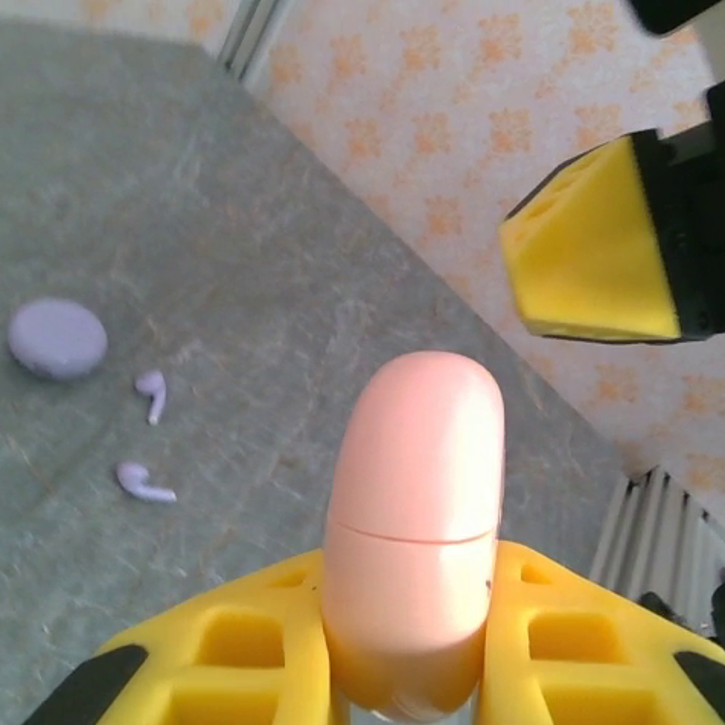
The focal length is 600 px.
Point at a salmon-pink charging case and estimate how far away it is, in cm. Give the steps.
Pixel: (415, 504)
Edges: (326, 525), (495, 545)
Size in pixels = sqrt((495 - 326)**2 + (545 - 525)**2) = 170 px
Actual size ~ 1.9 cm
Depth = focal length * actual size / size in pixels = 600 * 1.9 / 170 = 6.7 cm
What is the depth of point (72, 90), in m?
0.515
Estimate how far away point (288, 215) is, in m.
0.586
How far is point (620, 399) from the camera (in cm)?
69.7
